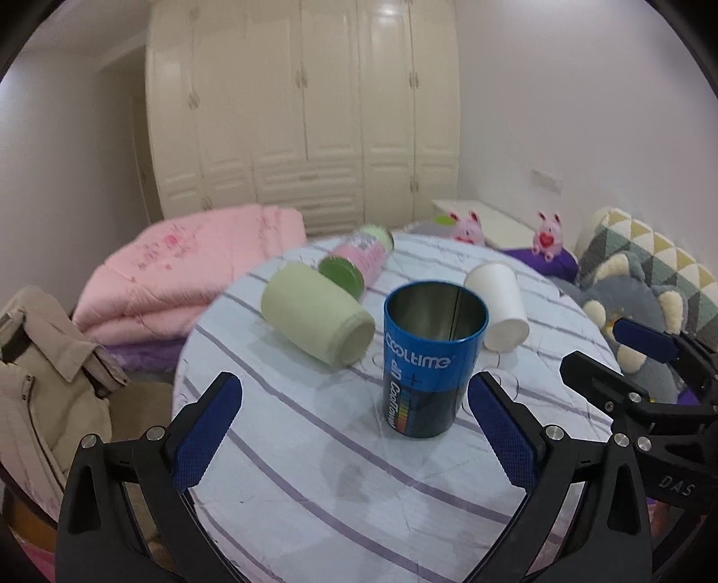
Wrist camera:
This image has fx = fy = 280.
Input: Depth of pixel (428, 80) minus depth of the blue cup at pixel (431, 359)?
Output: 137.8 cm
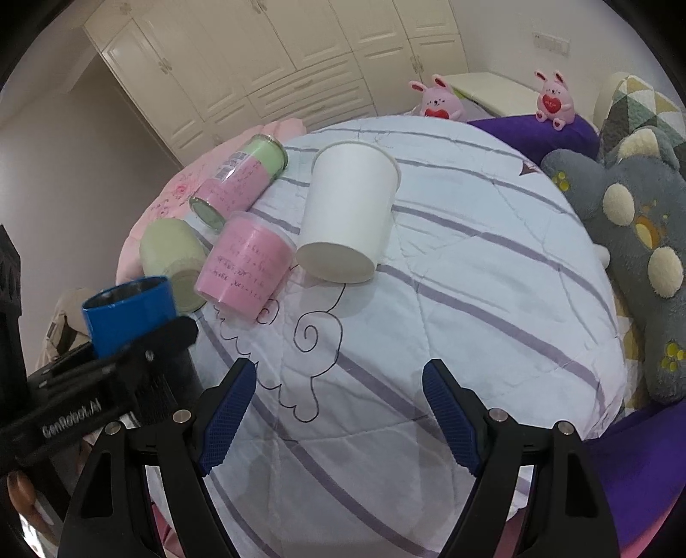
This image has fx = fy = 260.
Input: Depth of pixel (542, 179) minus depth of the striped tablecloth at pixel (472, 301)?
Output: 2.7 cm
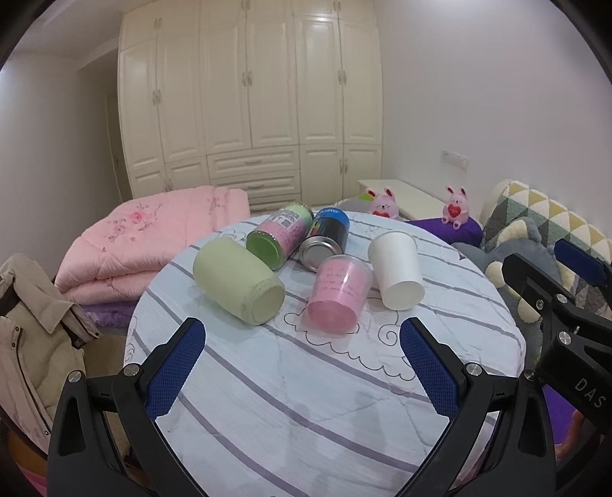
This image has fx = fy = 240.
Input: Depth of the pale green cup at pixel (239, 283) minus depth of pixel (287, 446)?
Output: 10.3 cm
